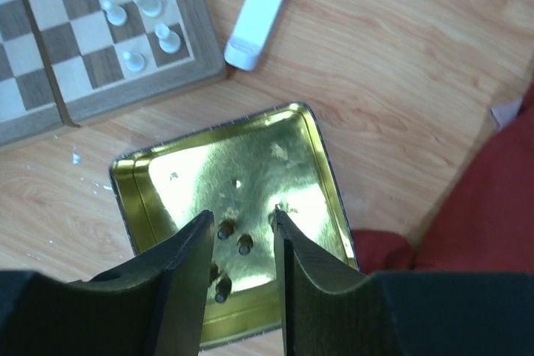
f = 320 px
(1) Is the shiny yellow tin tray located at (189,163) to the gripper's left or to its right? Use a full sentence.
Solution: To grasp the shiny yellow tin tray, the jaws have to slide left.
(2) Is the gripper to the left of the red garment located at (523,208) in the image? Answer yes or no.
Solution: yes
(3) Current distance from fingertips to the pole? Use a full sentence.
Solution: Right now, the pole is 7.6 inches from the gripper tips.
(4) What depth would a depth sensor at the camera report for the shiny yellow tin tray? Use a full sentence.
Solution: By my estimate, the shiny yellow tin tray is 11.8 inches from the camera.
